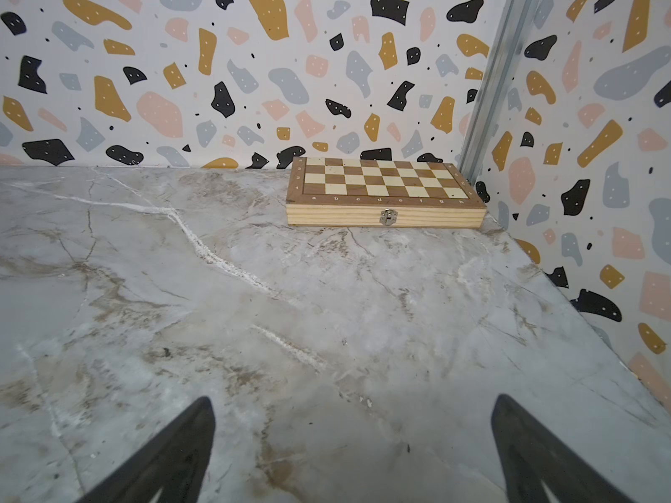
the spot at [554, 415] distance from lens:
18.4 cm.
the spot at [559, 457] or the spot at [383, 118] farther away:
The spot at [383, 118].
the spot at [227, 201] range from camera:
37.1 cm.
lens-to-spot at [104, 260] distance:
28.4 cm.
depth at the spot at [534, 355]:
21.8 cm.
